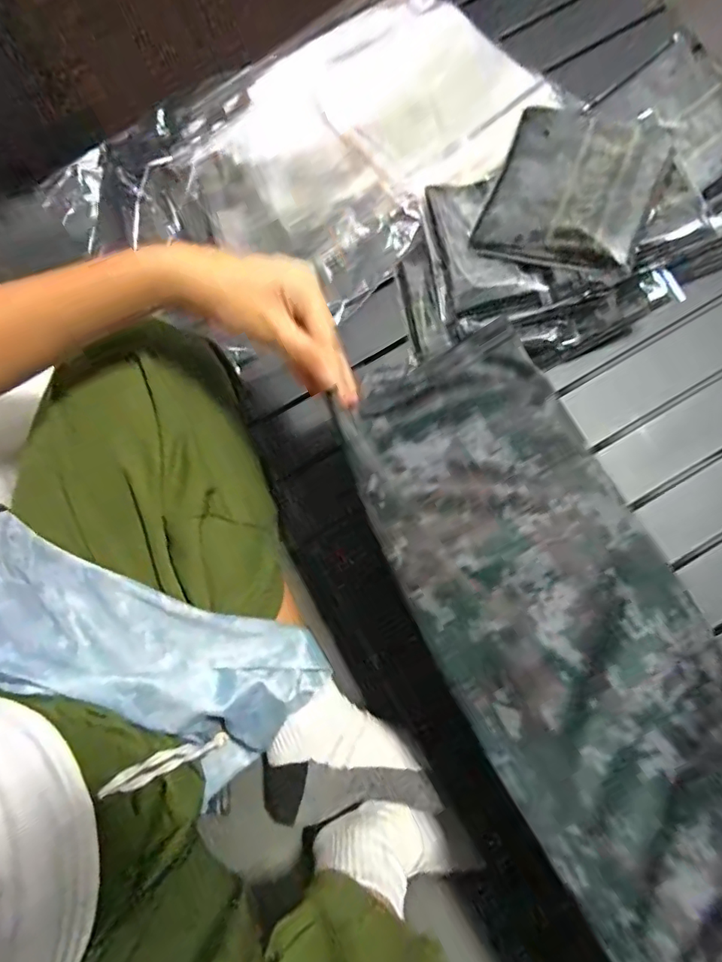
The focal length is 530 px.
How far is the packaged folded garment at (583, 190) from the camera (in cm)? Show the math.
Endpoints: (601, 116), (542, 266)
True size ~ 13.0 cm
Size in pixels = sqrt((601 - 542)**2 + (266 - 116)**2) = 161 px
Distance = focal length * true size / size in pixels = 530 * 13.0 / 161 = 42.8 cm
